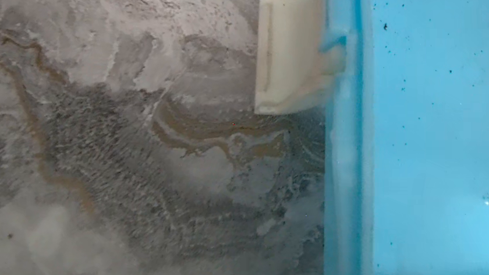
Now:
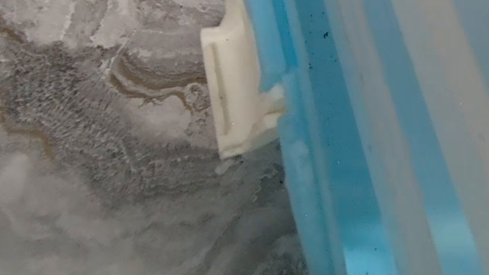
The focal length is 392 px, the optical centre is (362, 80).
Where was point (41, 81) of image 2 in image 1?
[82, 126]
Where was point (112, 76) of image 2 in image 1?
[155, 123]
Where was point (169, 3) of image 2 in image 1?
[215, 44]
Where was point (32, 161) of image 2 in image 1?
[70, 213]
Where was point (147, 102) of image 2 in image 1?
[189, 153]
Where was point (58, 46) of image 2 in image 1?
[101, 89]
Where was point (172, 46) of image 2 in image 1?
[216, 92]
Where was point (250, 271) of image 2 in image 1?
out of view
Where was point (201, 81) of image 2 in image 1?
[246, 132]
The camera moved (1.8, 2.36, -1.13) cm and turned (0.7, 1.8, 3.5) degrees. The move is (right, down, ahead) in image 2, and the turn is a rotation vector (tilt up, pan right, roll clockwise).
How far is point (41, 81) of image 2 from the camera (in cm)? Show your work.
Same point in image 1: (82, 126)
Lens distortion: small
Corrected for the turn = (82, 126) rotated by (-0.7, -1.8, -3.5) degrees = (66, 150)
Parallax in y = 150 - 81 = 69 px
Pixels from centre = 150 - 80 = 70 px
Depth = (focal length × move down - pixels from centre × move ahead) / parallax = (392 × 2.36 - 70 × (-1.13)) / 69 = (925.12 - (-79.1)) / 69 = 1004.22 / 69 = 14.6 cm
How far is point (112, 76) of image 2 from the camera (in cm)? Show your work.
Same point in image 1: (155, 123)
Lens distortion: small
Corrected for the turn = (155, 123) rotated by (-0.7, -1.8, -3.5) degrees = (142, 142)
Parallax in y = 142 - 76 = 66 px
Pixels from centre = 142 - 80 = 62 px
Depth = (focal length × move down - pixels from centre × move ahead) / parallax = (392 × 2.36 - 62 × (-1.13)) / 66 = (925.12 - (-70.06)) / 66 = 995.18 / 66 = 15.1 cm
